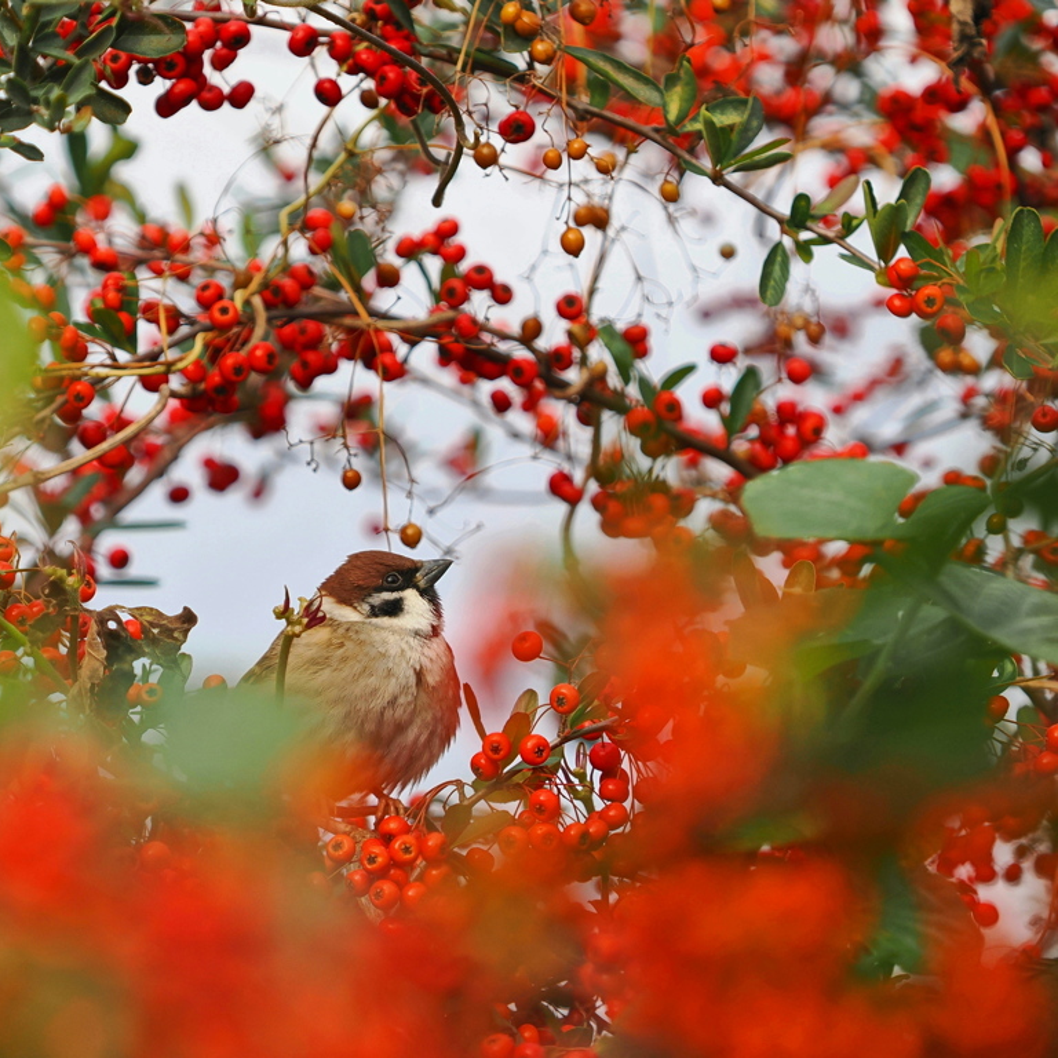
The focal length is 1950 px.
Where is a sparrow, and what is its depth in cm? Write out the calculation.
Position in the image: (375, 670)
Edges: (372, 551), (378, 791)
Size in the image = √((378 - 372)² + (791 - 551)²) = 240 px
Actual size ≈ 9.5 cm
Depth = focal length · actual size / size in the image = 1950 · 9.5 / 240 = 77.2 cm
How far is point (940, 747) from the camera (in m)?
0.380
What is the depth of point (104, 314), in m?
0.590
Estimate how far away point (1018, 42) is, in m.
0.654
